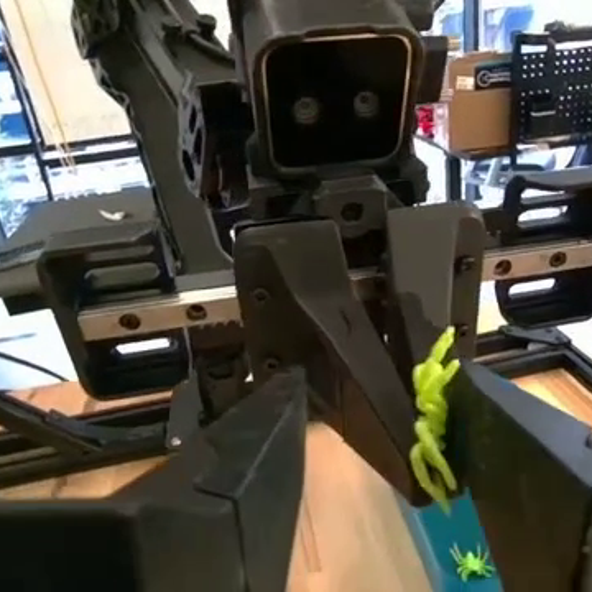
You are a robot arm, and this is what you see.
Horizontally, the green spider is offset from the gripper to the right.
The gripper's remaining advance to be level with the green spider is 193 mm.
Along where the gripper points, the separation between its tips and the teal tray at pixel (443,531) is 222 mm.
